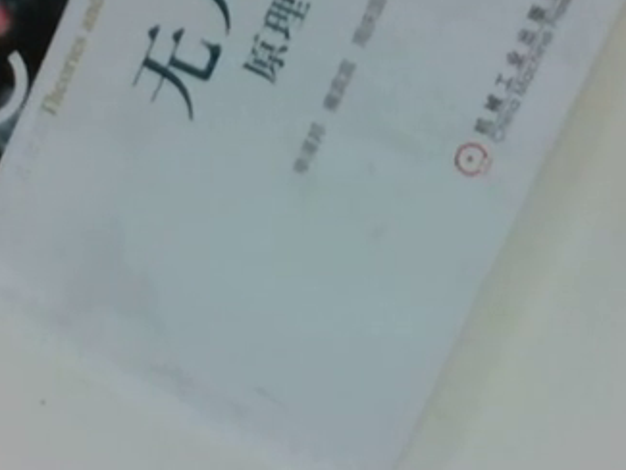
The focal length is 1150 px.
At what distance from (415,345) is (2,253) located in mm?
91

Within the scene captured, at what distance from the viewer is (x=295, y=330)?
0.795 feet

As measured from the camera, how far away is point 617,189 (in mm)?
242

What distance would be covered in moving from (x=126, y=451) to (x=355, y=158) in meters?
0.083

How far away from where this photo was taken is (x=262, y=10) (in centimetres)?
24.2

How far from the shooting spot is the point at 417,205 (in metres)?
0.239

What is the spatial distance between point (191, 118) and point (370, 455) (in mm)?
80

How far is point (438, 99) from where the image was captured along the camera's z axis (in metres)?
0.238

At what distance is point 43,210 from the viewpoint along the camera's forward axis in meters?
0.249

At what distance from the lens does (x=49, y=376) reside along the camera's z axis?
257 mm

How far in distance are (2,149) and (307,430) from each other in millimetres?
90

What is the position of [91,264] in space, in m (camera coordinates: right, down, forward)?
(-0.048, 0.006, 0.248)

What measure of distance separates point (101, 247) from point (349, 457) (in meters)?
0.069

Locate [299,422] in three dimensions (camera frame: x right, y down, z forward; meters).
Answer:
(-0.003, 0.040, 0.243)

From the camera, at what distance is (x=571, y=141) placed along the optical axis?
243 mm

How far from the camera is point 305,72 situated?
24.1cm

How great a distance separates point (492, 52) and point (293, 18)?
41 mm

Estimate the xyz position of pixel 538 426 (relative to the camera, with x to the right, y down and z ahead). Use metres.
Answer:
(0.047, 0.040, 0.245)
